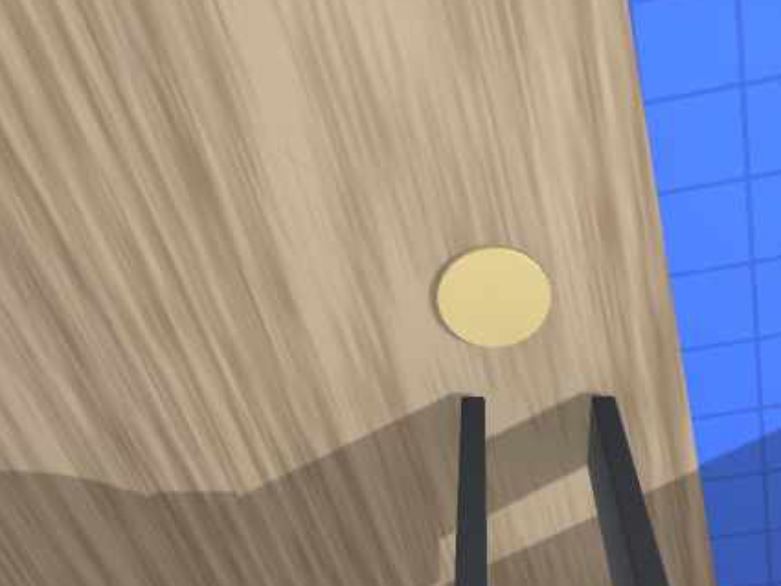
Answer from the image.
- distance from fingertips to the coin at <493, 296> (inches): 1.2
